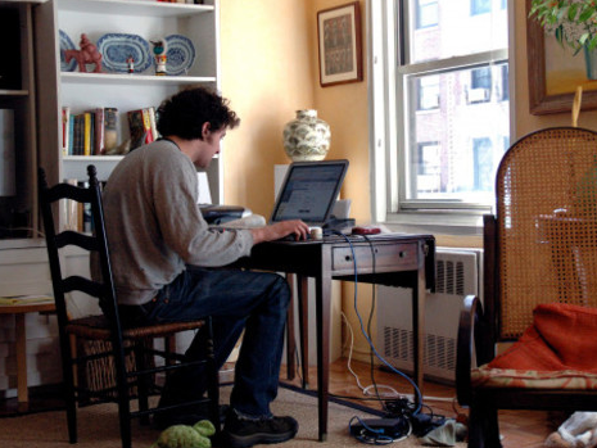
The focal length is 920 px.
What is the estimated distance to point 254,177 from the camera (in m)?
4.92

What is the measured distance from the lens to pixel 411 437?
322 centimetres

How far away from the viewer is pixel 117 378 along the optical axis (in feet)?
9.67

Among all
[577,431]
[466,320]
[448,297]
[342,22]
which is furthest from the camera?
[342,22]

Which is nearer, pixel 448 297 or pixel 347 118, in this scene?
pixel 448 297

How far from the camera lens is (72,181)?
167 inches

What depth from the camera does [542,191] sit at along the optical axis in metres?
2.62

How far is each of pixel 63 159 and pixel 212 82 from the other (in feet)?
2.76

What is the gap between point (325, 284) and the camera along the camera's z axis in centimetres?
311

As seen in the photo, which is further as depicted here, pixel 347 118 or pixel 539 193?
pixel 347 118

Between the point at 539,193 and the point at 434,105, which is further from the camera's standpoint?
the point at 434,105

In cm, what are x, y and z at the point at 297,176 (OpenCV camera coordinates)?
(-1, -20, 384)

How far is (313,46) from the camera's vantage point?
5087mm

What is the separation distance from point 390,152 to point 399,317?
2.88 ft

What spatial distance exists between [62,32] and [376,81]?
156 cm

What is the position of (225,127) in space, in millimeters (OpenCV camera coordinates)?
(-266, -350, 3351)

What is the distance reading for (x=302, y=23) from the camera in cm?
506

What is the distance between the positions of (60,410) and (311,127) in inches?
71.1

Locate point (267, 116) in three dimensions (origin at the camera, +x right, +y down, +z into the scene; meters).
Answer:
(-0.17, -0.58, 4.95)

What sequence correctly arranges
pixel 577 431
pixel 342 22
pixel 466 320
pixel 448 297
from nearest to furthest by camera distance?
pixel 466 320
pixel 577 431
pixel 448 297
pixel 342 22

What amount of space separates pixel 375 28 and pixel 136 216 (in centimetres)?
208

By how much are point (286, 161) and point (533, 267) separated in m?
2.55

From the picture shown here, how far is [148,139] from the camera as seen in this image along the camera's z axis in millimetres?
4410
